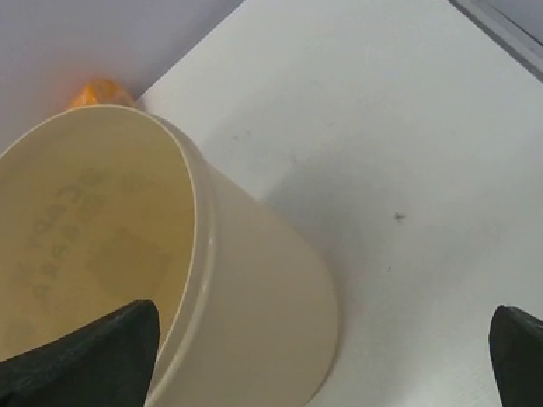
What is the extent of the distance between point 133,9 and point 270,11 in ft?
0.531

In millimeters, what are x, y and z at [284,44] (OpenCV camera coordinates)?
(17, -187, 670)

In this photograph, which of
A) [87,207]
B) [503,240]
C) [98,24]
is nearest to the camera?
[503,240]

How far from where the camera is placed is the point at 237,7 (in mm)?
746

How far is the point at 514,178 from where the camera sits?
1.550ft

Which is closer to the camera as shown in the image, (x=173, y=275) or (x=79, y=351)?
(x=79, y=351)

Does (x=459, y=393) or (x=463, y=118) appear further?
(x=463, y=118)

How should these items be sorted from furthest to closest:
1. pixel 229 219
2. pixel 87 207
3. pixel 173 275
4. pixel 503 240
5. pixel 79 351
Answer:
1. pixel 173 275
2. pixel 87 207
3. pixel 503 240
4. pixel 229 219
5. pixel 79 351

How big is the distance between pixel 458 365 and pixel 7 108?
0.601 meters

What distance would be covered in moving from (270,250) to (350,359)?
6.60 inches

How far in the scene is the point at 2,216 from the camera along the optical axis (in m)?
0.434

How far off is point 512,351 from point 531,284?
0.349 meters

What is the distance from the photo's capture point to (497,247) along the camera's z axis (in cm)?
45.8

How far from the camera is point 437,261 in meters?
0.481

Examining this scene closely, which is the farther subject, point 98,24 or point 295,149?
point 98,24

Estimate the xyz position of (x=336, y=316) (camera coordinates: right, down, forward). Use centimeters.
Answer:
(6.0, 10.4, 49.9)

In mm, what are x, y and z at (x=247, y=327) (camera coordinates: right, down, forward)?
(-14, 79, 348)

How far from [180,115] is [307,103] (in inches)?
7.09

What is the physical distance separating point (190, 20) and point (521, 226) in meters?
0.494

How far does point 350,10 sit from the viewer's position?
2.094 feet

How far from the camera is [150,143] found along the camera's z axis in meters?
0.481

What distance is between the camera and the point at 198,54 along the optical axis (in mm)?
737

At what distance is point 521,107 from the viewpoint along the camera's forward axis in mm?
492
